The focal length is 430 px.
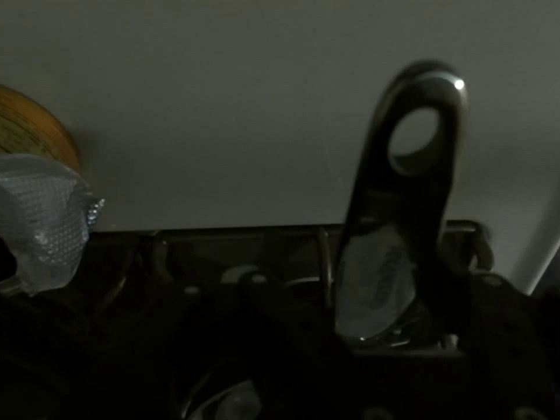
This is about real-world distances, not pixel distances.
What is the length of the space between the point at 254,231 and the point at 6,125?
0.144 metres

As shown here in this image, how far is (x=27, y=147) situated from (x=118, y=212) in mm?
79

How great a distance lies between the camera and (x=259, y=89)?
210mm

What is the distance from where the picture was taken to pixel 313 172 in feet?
0.801

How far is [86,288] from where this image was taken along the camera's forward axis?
291 millimetres

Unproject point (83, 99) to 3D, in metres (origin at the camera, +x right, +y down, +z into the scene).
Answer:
(-0.097, -0.054, 0.208)

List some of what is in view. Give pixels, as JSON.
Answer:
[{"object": "handle", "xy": [399, 204]}]

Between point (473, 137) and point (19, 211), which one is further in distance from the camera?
point (473, 137)

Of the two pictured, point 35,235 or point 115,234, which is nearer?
point 35,235

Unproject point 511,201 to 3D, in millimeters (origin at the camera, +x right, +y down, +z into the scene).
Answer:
(140, -5, 263)

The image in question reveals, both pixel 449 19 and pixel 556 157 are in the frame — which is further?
pixel 556 157

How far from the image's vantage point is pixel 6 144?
17.5 centimetres

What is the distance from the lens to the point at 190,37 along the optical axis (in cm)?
19.2

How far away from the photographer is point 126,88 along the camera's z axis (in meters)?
0.206

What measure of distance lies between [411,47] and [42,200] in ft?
0.579

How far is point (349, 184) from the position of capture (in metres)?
0.251

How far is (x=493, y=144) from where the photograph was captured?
236 millimetres

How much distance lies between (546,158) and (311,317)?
0.209m
